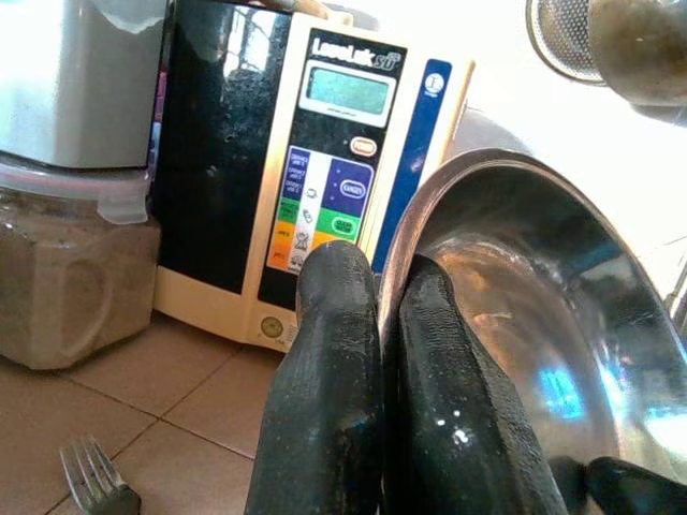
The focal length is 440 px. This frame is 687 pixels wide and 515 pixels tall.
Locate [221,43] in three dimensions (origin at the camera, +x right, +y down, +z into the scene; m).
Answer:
(-0.097, -0.164, 0.332)

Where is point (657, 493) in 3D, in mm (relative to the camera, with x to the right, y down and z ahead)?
(106, 81, 147)

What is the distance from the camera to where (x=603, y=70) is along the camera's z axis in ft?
1.32

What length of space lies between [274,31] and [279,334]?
24.0 centimetres

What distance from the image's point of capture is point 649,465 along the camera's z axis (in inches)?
7.00

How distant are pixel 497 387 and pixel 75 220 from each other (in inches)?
12.17

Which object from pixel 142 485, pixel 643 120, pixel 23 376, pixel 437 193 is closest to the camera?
pixel 437 193

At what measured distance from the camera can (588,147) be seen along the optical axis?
457 millimetres

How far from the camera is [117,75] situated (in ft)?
1.01

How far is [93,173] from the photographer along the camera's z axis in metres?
0.31

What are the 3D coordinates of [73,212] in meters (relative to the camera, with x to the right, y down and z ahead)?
(-0.184, -0.029, 0.289)

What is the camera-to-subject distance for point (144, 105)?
0.34 m

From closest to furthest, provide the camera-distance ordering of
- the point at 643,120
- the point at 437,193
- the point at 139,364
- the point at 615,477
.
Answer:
the point at 437,193, the point at 615,477, the point at 139,364, the point at 643,120

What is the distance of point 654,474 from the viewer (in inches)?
6.04

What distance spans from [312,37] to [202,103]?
102 millimetres

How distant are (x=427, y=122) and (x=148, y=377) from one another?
0.955 feet

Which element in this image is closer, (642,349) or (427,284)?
(427,284)

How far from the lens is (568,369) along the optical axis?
0.19m

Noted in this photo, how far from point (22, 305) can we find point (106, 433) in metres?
0.10

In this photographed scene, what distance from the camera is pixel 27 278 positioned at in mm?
281

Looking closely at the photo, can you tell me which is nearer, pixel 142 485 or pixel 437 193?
pixel 437 193

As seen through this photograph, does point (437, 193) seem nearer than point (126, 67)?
Yes

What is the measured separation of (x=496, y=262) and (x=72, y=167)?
0.935 ft
